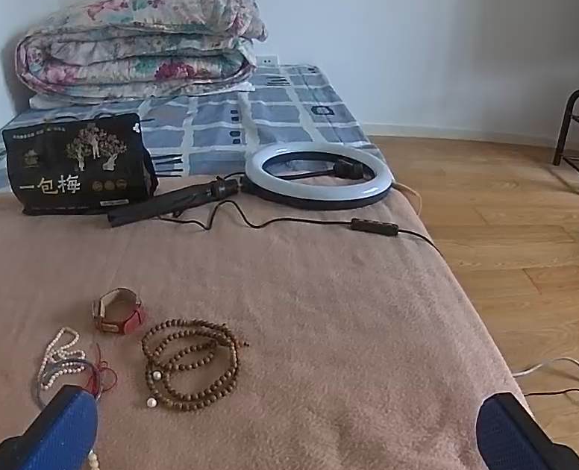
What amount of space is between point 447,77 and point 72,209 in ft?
5.536

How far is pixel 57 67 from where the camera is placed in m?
1.170

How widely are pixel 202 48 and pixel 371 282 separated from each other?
0.966 metres

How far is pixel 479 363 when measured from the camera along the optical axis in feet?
1.467

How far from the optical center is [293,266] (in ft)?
1.899

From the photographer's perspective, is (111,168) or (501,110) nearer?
(111,168)

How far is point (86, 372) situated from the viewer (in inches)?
16.35

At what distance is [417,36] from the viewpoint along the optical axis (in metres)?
1.732

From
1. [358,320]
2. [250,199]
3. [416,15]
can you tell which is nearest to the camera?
[358,320]

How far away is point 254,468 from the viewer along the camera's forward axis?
34.2cm

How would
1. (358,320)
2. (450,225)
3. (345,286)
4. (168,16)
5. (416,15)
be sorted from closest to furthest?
(358,320) < (345,286) < (168,16) < (450,225) < (416,15)

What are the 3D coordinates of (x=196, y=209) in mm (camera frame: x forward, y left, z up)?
(699, 143, 40)

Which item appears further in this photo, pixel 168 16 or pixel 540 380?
pixel 168 16

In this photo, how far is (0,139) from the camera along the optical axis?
106.4 cm

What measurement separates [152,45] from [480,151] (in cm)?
142.4

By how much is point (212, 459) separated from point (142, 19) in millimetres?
1171

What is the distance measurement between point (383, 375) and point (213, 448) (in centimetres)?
18.0

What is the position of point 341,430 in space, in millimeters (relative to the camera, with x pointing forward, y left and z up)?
(378, -46, -172)

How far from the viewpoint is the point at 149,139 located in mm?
1003

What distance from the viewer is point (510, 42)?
1.755 meters

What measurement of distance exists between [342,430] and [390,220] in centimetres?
38.2

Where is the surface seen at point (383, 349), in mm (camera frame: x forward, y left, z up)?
(462, -98, -119)

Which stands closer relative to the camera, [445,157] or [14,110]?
[14,110]
